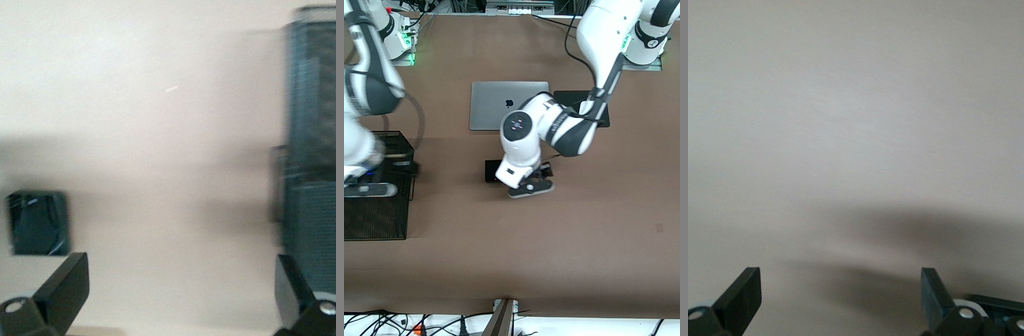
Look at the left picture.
Width of the black phone @ (38, 221) please. In inches, please. Round it. Answer: 3
